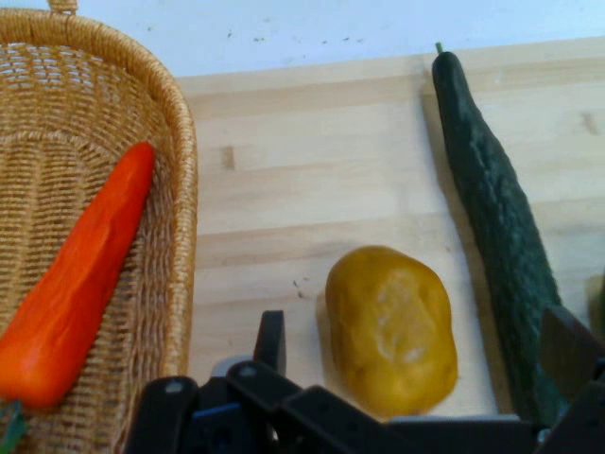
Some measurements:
cucumber visible? (Y/N)
Y
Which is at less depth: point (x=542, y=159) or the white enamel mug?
No white enamel mug in this image
I need the actual distance from the yellow-brown potato at (x=393, y=325) to point (x=244, y=308), not the on-screen one.
101 millimetres
